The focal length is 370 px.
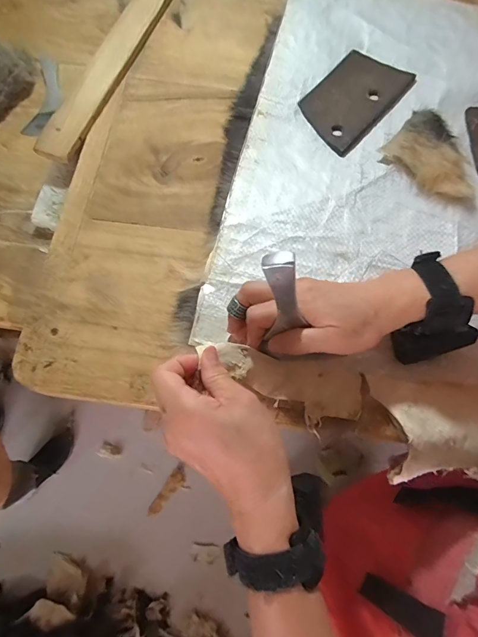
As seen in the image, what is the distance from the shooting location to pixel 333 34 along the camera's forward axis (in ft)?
1.701

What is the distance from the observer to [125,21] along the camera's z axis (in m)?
0.529

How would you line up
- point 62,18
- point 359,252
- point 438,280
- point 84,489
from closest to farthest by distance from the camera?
point 438,280 < point 359,252 < point 62,18 < point 84,489

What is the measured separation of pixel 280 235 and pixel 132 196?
18.0cm

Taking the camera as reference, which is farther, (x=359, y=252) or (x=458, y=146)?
(x=458, y=146)

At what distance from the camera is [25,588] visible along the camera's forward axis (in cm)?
120.1

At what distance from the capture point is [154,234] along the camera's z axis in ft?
1.392

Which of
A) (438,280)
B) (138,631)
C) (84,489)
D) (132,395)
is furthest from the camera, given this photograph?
(84,489)

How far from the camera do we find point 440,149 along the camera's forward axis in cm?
44.1

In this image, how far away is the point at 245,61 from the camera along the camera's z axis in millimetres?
513

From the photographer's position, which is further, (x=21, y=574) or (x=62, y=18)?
(x=21, y=574)

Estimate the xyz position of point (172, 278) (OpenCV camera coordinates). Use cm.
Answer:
(-7.2, -4.3, 40.6)

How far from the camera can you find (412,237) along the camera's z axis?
0.415 meters

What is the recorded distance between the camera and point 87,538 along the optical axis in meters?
1.222

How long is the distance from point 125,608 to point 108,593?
0.068 m

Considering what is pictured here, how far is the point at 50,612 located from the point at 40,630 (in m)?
0.042

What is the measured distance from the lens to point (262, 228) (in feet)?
1.362

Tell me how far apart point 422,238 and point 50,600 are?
137.5 centimetres

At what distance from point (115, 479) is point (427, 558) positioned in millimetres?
1156

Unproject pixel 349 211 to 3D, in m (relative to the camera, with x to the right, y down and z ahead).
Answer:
(0.125, -0.120, 0.423)

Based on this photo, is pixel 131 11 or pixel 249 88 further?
pixel 131 11

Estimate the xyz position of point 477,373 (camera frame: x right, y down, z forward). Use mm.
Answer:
(230, 53, 362)

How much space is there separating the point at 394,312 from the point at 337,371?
0.085 meters
